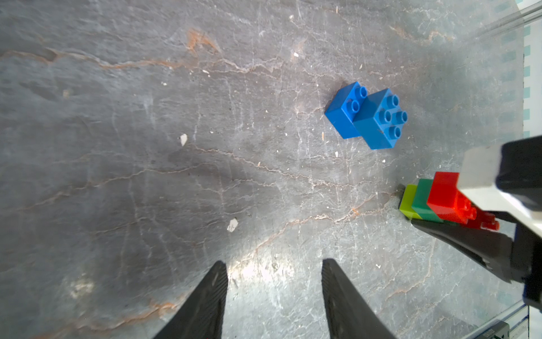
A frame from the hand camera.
From the fingertips, the distance to the red brick at pixel (434, 202) comes to 162 millimetres.
